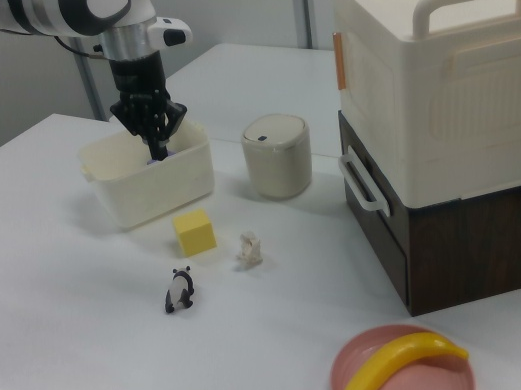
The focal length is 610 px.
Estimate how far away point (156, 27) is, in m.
0.856
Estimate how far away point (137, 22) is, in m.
0.838
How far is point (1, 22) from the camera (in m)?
0.780
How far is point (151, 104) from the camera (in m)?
0.919
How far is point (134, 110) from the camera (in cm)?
92.8
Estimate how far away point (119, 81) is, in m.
0.887
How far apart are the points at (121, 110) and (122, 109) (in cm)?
0.3
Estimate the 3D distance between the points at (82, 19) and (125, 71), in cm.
13.5
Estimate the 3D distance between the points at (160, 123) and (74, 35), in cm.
21.4
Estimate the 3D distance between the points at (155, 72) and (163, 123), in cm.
9.5
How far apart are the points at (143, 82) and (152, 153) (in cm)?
13.4
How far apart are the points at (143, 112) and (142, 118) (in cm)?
1.2
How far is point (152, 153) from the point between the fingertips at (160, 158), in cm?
1.9
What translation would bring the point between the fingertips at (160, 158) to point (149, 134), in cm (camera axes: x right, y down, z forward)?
-1.2, -3.7, -2.6
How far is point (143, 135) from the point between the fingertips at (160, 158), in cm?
5.0
